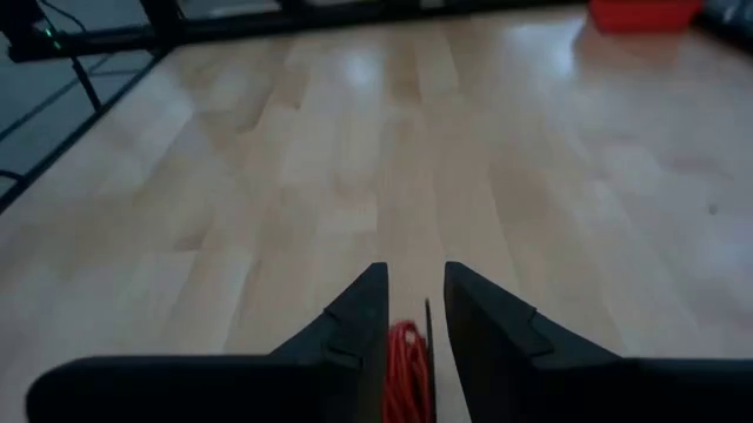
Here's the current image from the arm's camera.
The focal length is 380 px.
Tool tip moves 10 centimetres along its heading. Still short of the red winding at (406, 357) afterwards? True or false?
False
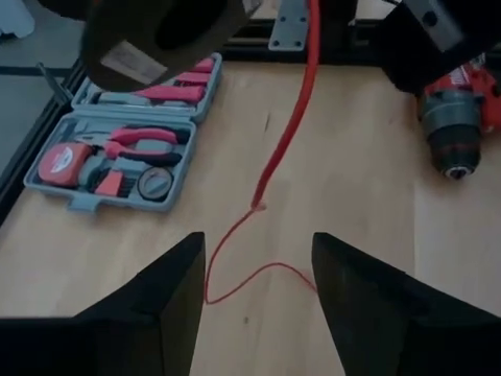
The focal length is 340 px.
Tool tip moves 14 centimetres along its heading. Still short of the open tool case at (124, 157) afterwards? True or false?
True
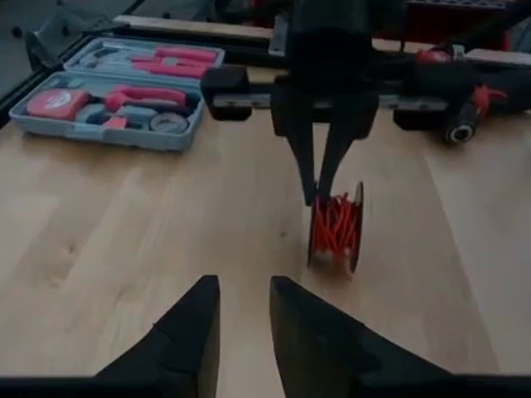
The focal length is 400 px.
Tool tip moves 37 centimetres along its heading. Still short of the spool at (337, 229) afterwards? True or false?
False
